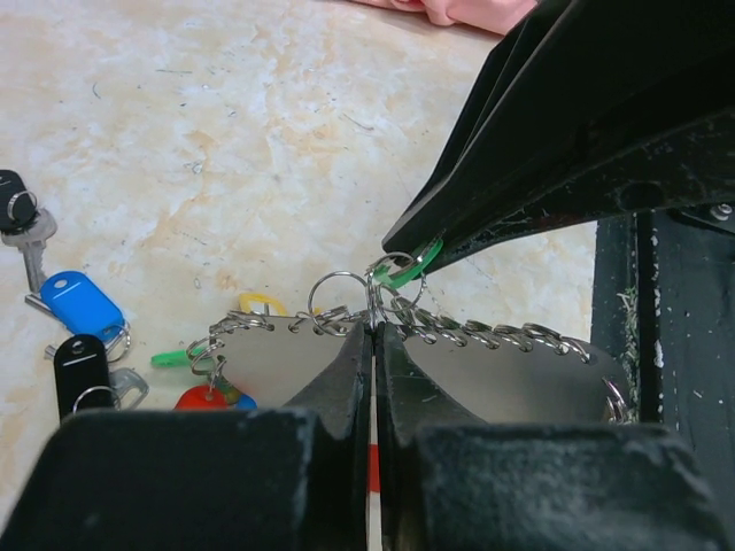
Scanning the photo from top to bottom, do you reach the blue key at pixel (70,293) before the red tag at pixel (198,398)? Yes.
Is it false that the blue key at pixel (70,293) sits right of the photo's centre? Yes.
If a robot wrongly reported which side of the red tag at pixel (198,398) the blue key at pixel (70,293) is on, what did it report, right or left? Right.
